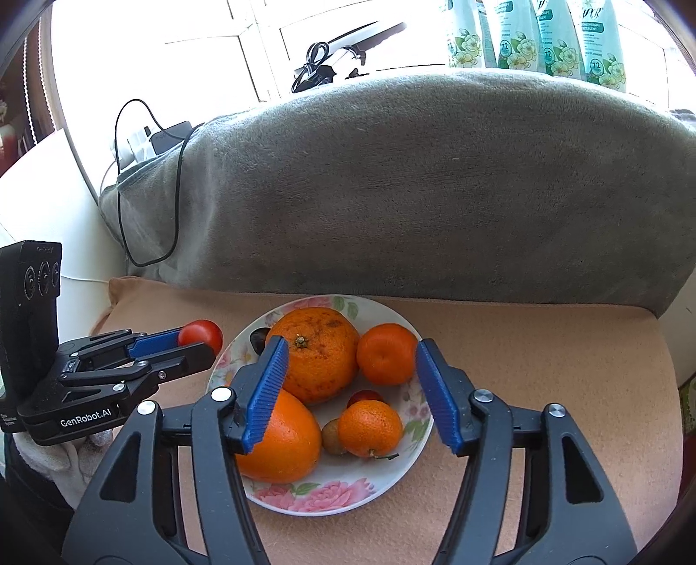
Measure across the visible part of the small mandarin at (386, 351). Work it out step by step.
True size ≈ 4.2 cm
Edge pixels: (383, 385), (389, 322)
Size in pixels = √((389 - 383)² + (385 - 322)²) = 63 px
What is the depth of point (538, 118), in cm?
9.8
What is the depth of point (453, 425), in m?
0.063
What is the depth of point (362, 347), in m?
0.169
